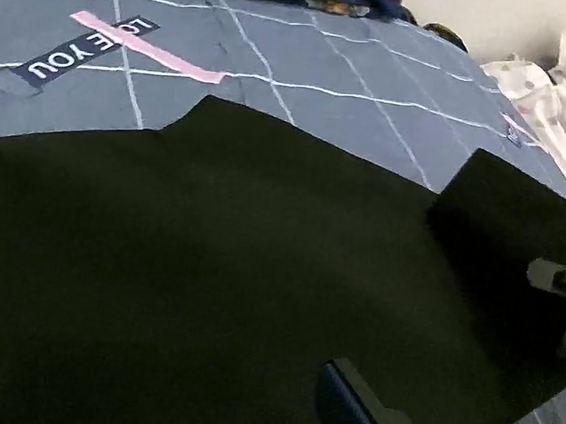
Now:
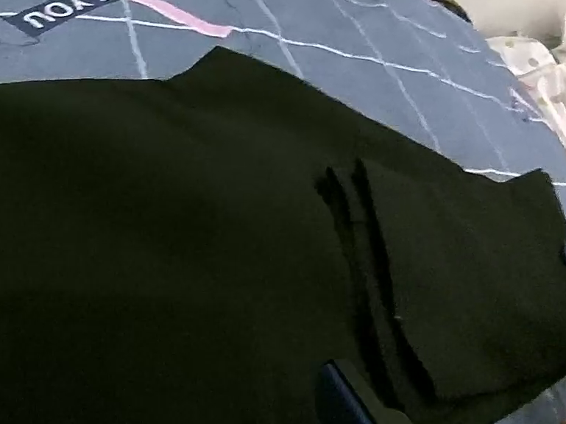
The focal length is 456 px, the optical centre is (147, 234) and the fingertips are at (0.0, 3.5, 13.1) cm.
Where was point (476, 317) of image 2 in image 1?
[460, 343]
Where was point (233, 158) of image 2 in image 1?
[220, 204]
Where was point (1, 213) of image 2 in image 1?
[8, 256]
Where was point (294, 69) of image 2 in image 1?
[283, 112]
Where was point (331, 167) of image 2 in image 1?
[315, 208]
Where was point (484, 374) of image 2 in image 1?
[470, 394]
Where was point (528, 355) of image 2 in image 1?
[518, 374]
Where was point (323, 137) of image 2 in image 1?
[310, 178]
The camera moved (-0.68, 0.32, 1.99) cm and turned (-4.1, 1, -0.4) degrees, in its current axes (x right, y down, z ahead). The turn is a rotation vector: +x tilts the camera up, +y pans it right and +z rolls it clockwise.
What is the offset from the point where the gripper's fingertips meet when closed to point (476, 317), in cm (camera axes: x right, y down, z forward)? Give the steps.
Match in image 1: (460, 343)
Lens distortion: too large to triangulate
Depth by eye: about 20.2 cm
Right of the camera: about 18.3 cm
Down from the camera: about 4.6 cm
From the fingertips = (right, down, depth) - fingertips = (18.3, 4.6, 20.2) - (0.0, 3.5, 13.1) = (18.3, 1.1, 7.1) cm
Between the fingers? no
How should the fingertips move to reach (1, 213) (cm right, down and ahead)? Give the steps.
Match in image 1: (8, 256)
Lens distortion: small
Corrected for the turn = (8, 256) rotated by (4.1, -1, 0.4) degrees = (-1, 222)
Shift in y = 222 - 213 = 9 px, too small to triangulate
Depth by eye: about 14.8 cm
Right of the camera: about -4.9 cm
Down from the camera: about -0.7 cm
From the fingertips = (right, down, depth) - fingertips = (-4.9, -0.7, 14.8) - (0.0, 3.5, 13.1) = (-4.9, -4.2, 1.7) cm
Between the fingers? no
